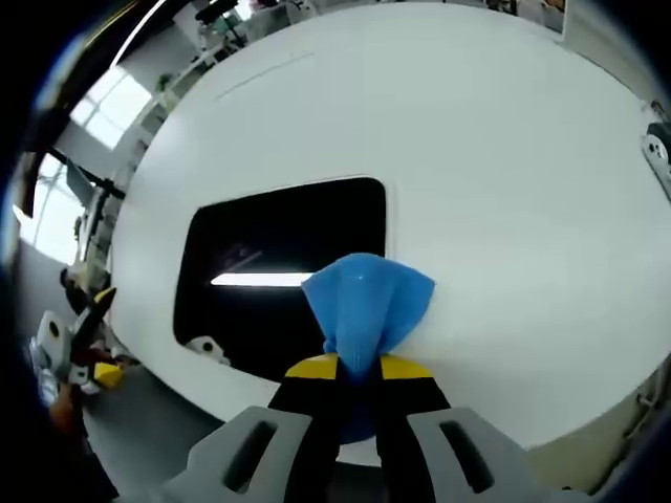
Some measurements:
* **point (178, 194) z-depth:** 264 mm
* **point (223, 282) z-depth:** 177 mm
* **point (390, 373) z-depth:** 84 mm
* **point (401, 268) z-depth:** 110 mm
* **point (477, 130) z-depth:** 153 mm
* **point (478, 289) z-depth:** 123 mm
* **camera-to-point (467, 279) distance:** 127 mm
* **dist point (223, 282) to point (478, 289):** 203 mm
